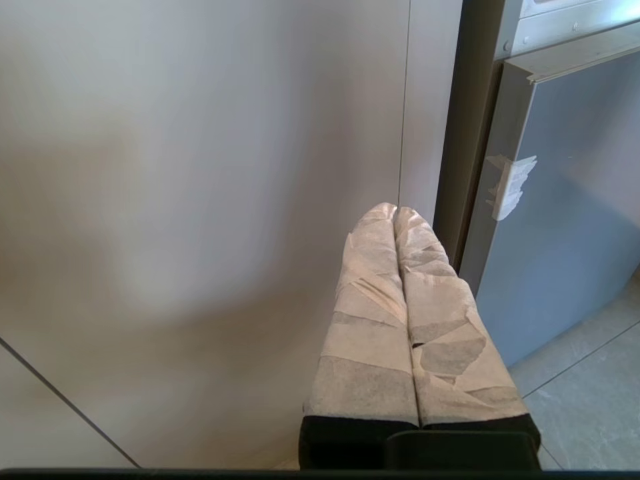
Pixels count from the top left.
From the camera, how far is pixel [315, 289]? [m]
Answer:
0.615m.
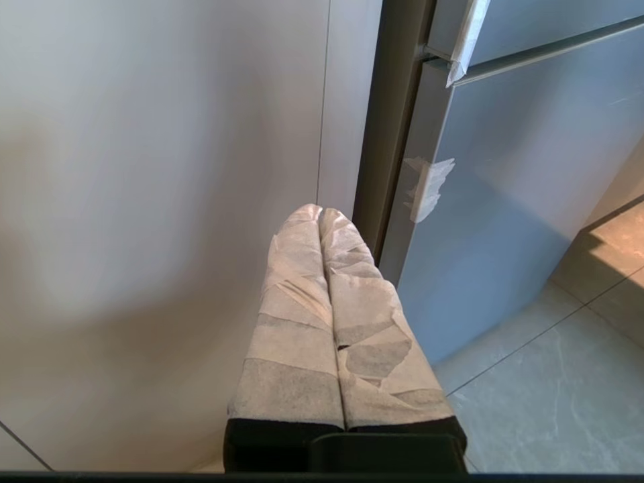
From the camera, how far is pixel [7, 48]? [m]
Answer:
0.288m.
